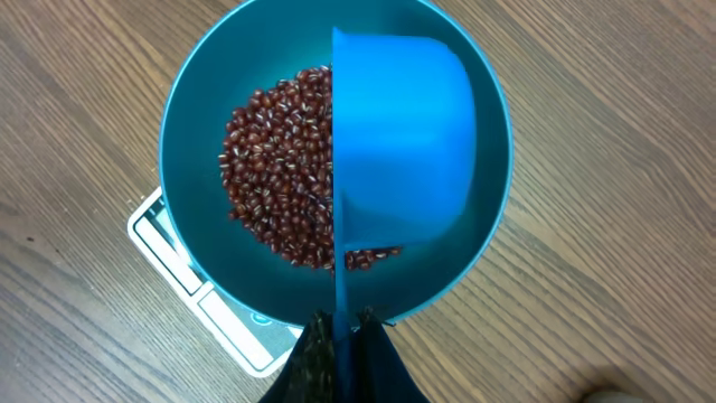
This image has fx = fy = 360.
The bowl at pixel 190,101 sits nineteen centimetres from the camera.
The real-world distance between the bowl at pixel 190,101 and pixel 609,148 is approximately twenty-eight centimetres.
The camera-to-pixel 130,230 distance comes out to twenty-six centimetres.
